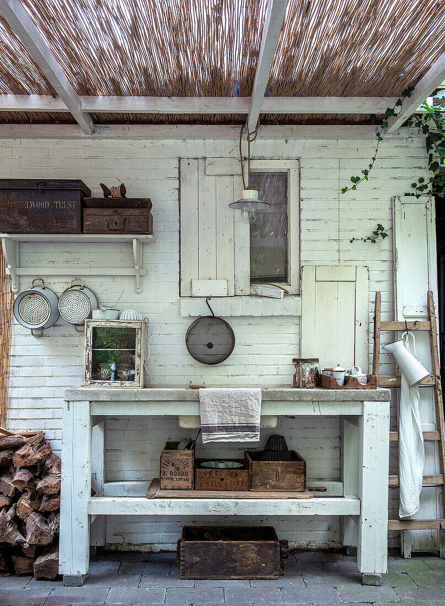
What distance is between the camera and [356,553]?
12.0 feet

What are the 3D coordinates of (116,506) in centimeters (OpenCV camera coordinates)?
(-71, 135, 316)

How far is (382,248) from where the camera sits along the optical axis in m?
3.86

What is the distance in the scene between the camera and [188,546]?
3.20 meters

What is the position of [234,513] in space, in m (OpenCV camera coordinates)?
(0.08, 1.39, 3.16)

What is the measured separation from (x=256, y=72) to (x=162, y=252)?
4.87 ft

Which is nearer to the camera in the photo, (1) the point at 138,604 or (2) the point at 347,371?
(1) the point at 138,604

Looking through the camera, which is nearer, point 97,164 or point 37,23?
point 37,23

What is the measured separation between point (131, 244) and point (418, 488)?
288 cm

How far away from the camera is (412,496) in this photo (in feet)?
11.6

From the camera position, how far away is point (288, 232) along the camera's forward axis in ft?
12.8

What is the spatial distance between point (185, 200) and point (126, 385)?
152 cm

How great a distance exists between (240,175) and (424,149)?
1.53 m

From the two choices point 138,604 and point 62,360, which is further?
point 62,360

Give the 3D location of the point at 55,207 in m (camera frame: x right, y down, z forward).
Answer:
(-1.22, -0.69, 3.48)

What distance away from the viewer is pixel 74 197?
11.4 feet

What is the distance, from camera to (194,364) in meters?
3.78

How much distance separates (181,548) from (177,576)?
0.24 m

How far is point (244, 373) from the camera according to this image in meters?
3.78

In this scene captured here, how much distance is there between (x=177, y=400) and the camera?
320 cm

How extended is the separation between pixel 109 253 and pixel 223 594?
2545 mm
